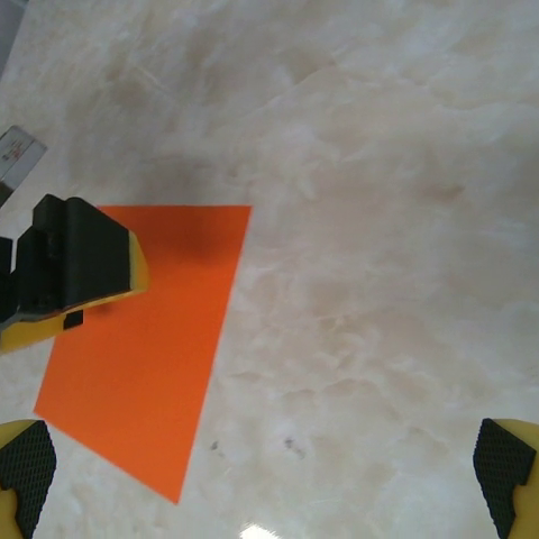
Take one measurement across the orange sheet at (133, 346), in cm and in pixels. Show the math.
Physical size ≈ 19.4 cm
Edge pixels: (106, 458), (169, 206)
Apparent size = √((169 - 106)² + (458 - 206)²) = 260 px
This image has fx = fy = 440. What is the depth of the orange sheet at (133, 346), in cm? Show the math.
Depth = focal length × physical size / apparent size = 440 × 19.4 / 260 = 32.8 cm
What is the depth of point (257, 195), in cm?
29.7
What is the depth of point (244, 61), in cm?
34.2
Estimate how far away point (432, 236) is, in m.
0.219
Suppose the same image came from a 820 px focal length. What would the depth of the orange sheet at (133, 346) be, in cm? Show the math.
Depth = focal length × physical size / apparent size = 820 × 19.4 / 260 = 61.2 cm
